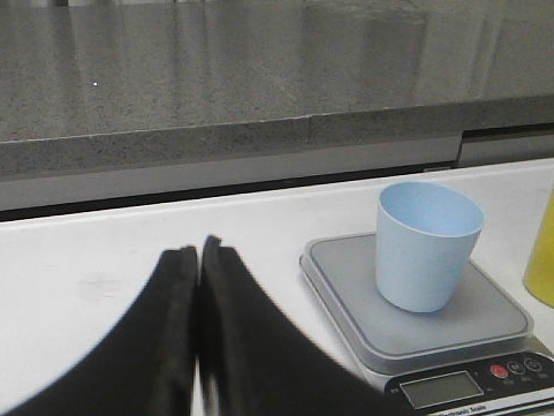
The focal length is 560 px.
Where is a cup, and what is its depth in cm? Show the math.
Location: (420, 246)
Edge pixels: (398, 307), (439, 185)
Size in the image = √((439 - 398)² + (307 - 185)²) = 129 px
Actual size ≈ 10.2 cm
Distance = focal length · actual size / size in the image = 560 · 10.2 / 129 = 44.3 cm
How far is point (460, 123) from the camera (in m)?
0.695
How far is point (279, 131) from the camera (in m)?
0.642
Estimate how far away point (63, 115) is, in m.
0.646
